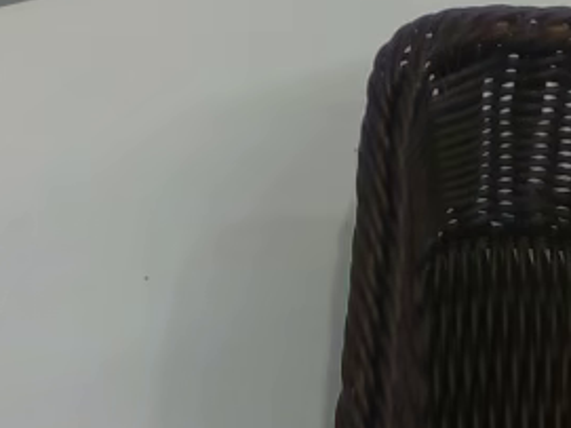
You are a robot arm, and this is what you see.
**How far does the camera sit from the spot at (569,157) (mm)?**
That's 499 millimetres.

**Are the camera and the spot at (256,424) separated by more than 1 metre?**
No

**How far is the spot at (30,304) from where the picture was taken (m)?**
About 0.522 metres from the camera.

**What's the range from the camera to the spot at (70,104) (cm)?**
Roughly 57.9 centimetres.

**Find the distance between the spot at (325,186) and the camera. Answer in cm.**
It's 55.1 centimetres away.

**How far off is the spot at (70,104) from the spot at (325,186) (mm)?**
The distance is about 119 millimetres.

